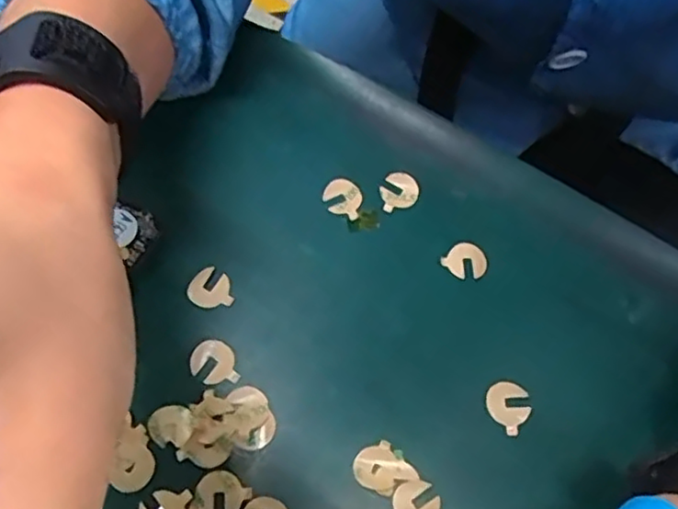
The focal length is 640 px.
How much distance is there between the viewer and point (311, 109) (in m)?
0.31

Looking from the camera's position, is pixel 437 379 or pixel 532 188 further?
pixel 532 188

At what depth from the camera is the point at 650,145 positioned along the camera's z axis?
17.97 inches

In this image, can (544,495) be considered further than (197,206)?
No

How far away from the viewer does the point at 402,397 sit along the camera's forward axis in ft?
0.85

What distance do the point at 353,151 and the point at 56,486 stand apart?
0.22m

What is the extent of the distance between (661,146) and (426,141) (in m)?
0.24

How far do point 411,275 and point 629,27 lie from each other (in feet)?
0.47

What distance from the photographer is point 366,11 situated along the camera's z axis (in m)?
0.52

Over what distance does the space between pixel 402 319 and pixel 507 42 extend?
176 mm

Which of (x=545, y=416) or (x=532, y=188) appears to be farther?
(x=532, y=188)

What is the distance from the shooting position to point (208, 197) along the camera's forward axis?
0.29 m

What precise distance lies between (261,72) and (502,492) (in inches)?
8.67

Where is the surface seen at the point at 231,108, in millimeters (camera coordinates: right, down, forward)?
(-51, -70, 306)

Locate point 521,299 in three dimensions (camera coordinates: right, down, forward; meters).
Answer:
(0.080, 0.020, 0.278)

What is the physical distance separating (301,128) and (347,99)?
2.9 cm

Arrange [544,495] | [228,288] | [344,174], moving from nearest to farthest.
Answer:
[544,495] → [228,288] → [344,174]

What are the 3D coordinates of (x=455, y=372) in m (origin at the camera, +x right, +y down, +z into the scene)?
(0.048, 0.049, 0.265)

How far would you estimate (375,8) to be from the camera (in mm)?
520

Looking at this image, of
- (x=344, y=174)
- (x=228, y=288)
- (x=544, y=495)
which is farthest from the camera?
(x=344, y=174)

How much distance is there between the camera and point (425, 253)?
287 millimetres

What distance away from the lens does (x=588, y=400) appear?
0.26 meters

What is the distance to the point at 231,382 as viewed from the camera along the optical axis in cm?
25.5
